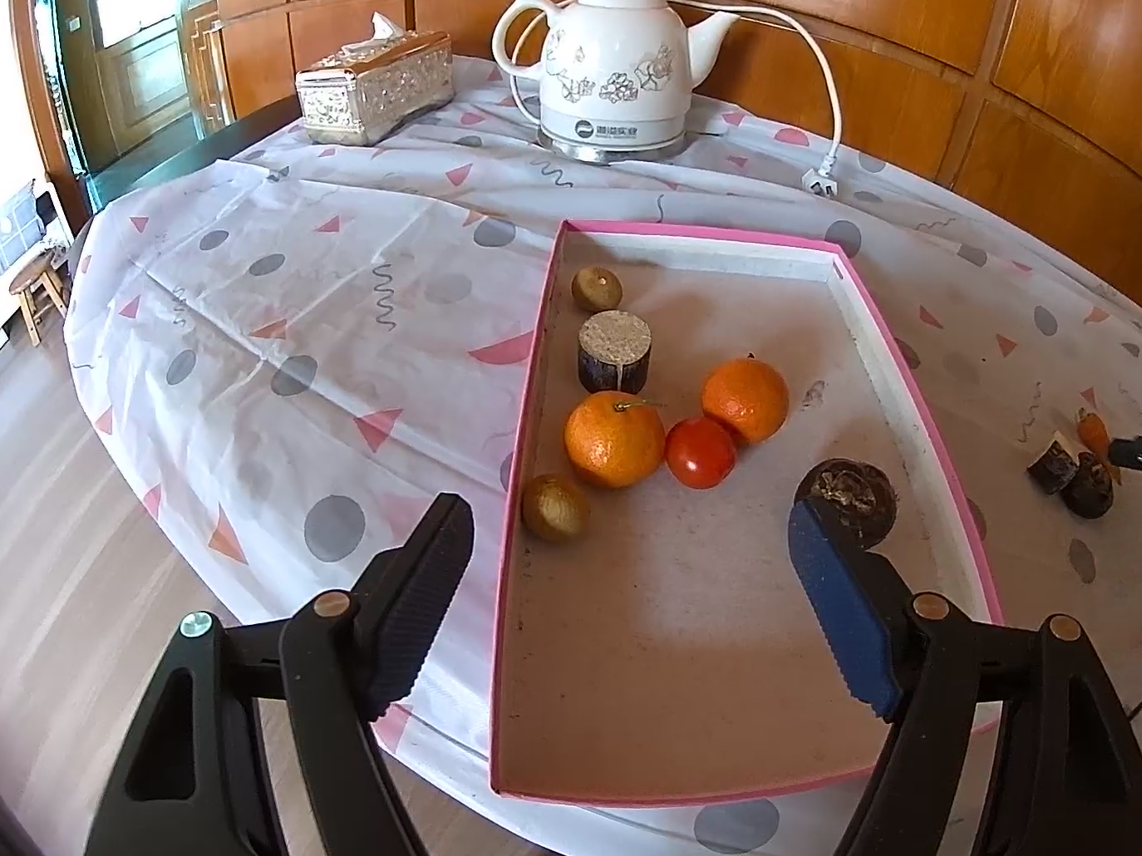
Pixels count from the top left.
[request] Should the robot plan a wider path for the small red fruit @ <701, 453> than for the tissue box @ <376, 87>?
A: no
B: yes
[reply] A
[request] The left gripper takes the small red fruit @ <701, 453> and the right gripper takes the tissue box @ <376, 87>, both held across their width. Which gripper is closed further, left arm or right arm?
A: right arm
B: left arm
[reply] B
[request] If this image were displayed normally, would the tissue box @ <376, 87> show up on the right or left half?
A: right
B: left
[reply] B
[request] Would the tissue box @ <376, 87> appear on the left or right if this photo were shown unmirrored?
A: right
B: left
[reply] B
